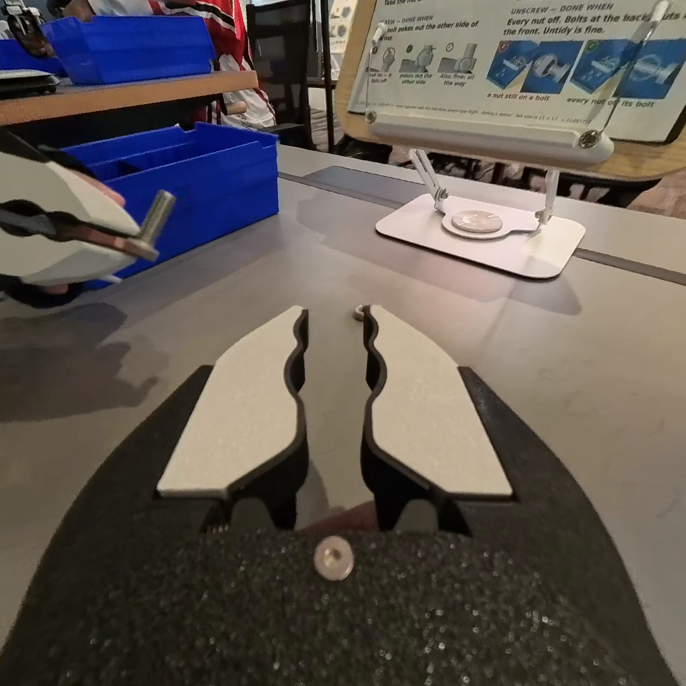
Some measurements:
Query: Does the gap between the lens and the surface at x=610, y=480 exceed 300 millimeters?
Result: no
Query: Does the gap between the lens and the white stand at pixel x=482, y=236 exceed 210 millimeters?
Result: yes
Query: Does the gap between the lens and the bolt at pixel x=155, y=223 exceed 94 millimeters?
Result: yes
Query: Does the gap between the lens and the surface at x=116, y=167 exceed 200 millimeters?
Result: yes
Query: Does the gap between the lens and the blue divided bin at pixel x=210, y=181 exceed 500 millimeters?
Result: no
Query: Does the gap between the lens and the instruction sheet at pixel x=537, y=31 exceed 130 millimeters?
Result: yes
